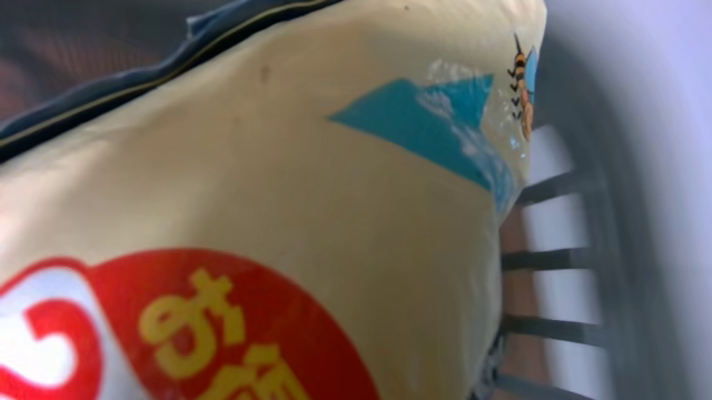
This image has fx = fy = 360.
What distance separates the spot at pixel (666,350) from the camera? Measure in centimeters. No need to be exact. 40 centimeters
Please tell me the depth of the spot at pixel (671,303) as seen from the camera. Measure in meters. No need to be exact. 0.40 meters
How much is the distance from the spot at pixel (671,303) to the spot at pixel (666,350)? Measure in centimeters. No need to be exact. 5 centimeters
